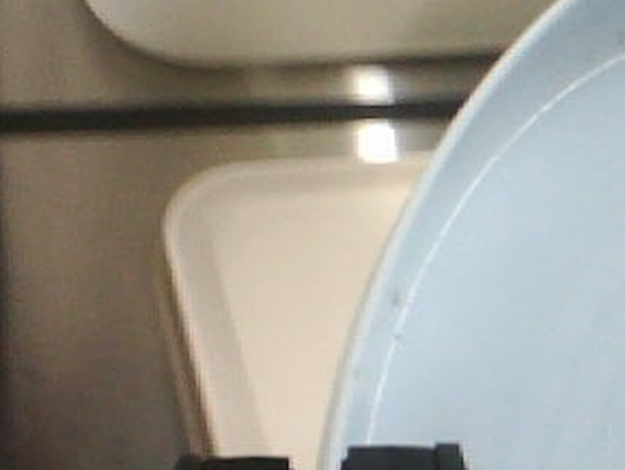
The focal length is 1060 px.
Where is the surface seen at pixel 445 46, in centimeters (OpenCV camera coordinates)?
(5.7, -8.1, 46.1)

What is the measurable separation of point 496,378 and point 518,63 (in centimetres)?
4.2

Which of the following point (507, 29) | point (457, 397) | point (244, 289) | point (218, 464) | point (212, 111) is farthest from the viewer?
point (507, 29)

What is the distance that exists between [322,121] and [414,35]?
0.057 m

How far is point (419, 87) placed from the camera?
1.508 feet

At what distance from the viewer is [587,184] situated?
0.150 meters

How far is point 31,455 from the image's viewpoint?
0.307 m

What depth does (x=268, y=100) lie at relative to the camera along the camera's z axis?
0.433m

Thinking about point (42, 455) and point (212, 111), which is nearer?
point (42, 455)

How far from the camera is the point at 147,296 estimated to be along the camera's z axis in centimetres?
35.5

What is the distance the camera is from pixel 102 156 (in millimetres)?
394

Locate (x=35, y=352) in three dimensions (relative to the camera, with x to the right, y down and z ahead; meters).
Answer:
(-0.087, 0.037, 0.331)

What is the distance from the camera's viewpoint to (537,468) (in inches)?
5.70

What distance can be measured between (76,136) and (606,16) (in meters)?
0.285

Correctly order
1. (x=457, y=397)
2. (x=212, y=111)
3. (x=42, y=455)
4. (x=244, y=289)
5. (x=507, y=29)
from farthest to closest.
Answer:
(x=507, y=29) > (x=212, y=111) > (x=244, y=289) > (x=42, y=455) > (x=457, y=397)

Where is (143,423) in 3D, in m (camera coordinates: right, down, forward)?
(-0.051, 0.058, 0.322)

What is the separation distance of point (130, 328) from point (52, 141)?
3.55 inches

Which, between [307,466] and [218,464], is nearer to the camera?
[218,464]

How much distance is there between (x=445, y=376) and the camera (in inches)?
5.54

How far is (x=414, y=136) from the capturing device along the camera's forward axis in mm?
438

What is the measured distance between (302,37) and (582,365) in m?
0.300
